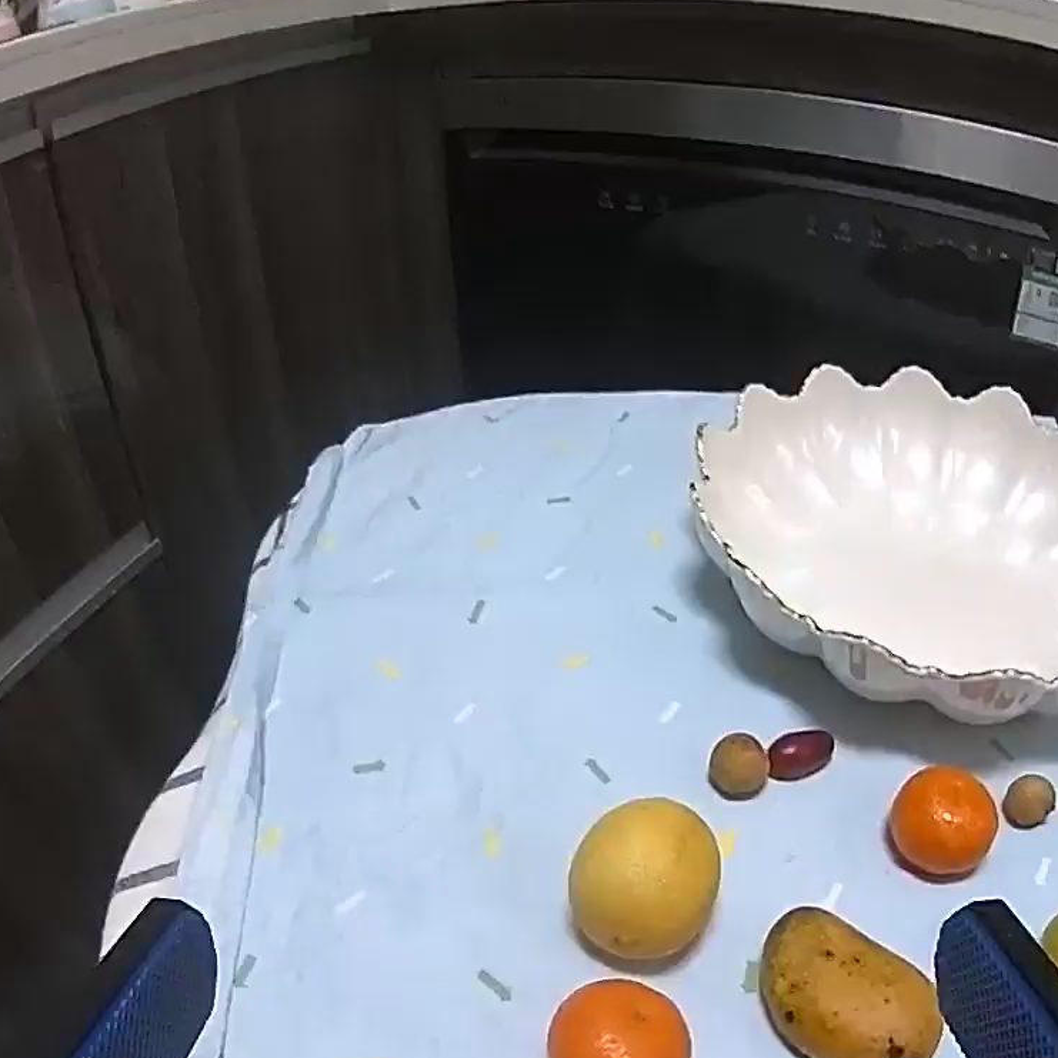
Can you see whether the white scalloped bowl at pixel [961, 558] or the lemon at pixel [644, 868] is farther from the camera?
white scalloped bowl
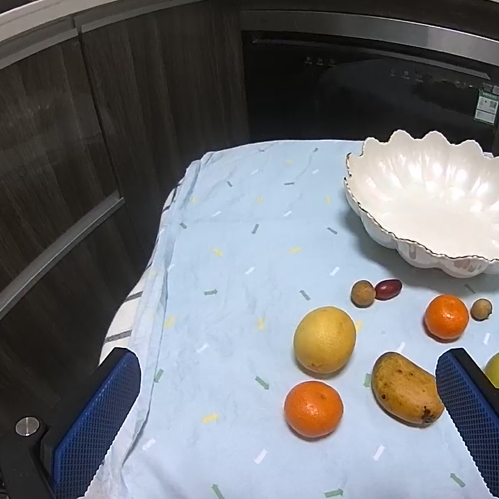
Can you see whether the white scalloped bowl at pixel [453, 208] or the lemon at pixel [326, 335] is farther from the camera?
white scalloped bowl
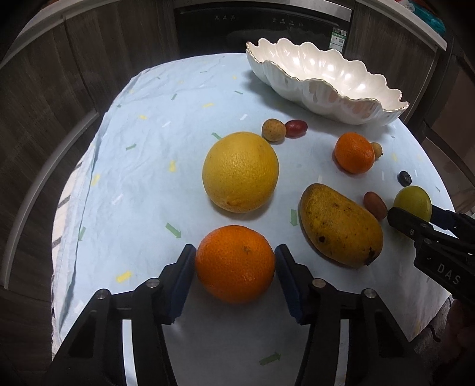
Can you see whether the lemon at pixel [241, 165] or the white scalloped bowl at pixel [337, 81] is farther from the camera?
white scalloped bowl
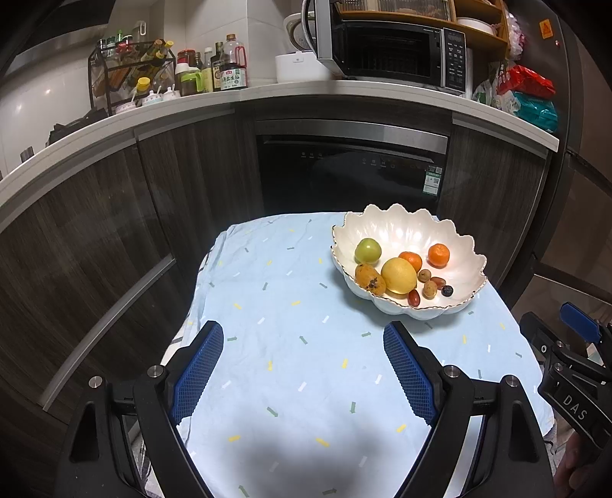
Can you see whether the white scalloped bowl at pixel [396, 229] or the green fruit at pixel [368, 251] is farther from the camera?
white scalloped bowl
